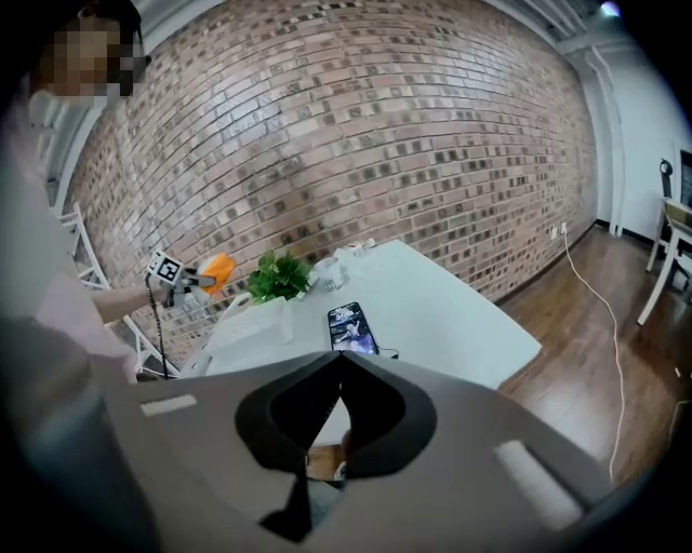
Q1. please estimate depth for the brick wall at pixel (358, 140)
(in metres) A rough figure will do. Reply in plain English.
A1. The range from the camera to the brick wall at pixel (358, 140) is 0.50 metres.

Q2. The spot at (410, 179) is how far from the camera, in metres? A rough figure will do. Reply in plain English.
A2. The spot at (410, 179) has a depth from the camera of 0.57 metres.

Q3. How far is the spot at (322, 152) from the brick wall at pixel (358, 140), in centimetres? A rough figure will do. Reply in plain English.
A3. Between the spot at (322, 152) and the brick wall at pixel (358, 140), the distance is 14 centimetres.

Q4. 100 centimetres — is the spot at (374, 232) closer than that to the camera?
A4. yes

